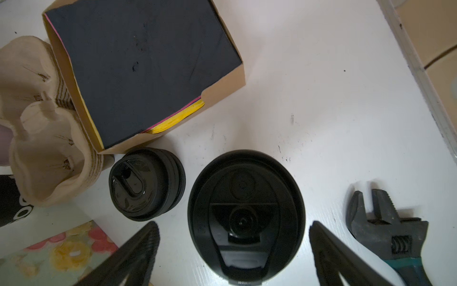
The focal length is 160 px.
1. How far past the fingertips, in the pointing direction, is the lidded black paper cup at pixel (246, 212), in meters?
0.013
